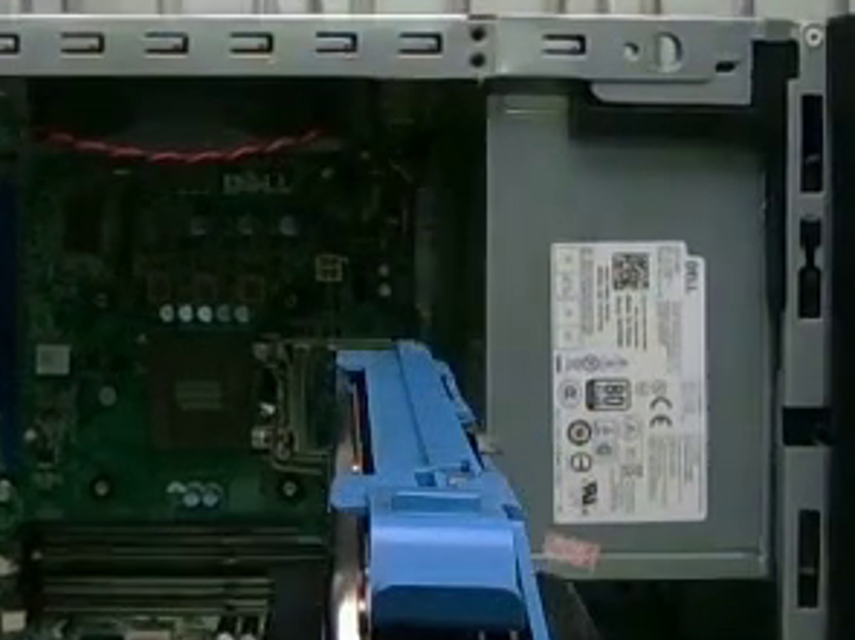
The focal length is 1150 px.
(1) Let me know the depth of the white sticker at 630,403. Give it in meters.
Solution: 0.314
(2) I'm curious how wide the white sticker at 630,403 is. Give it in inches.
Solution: 1.7
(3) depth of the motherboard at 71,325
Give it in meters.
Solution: 0.453
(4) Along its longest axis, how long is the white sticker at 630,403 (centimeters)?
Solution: 7.6
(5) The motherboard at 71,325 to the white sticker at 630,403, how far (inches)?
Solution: 9.1
